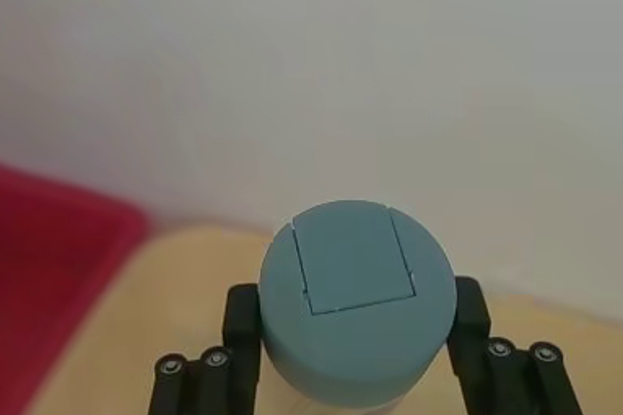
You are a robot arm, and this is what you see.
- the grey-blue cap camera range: 6.3in
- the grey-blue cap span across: 1.9in
